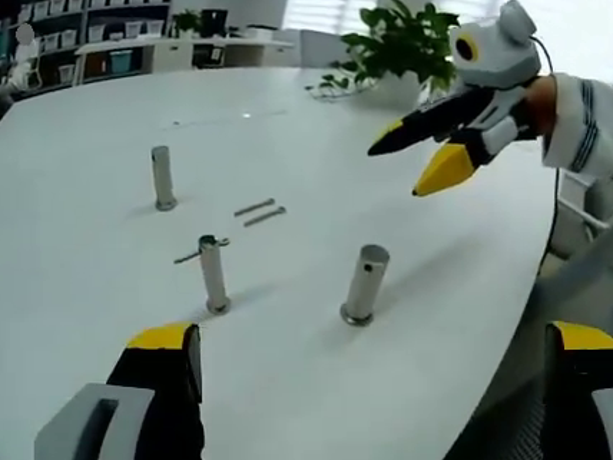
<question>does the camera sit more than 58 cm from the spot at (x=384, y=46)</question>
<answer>Yes</answer>
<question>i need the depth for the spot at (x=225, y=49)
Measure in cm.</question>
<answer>343.8 cm</answer>
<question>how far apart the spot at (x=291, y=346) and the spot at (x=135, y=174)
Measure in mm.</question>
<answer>300 mm</answer>
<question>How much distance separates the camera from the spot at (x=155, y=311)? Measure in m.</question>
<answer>0.205 m</answer>
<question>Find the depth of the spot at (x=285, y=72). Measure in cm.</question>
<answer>112.2 cm</answer>
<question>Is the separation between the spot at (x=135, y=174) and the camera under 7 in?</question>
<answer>No</answer>
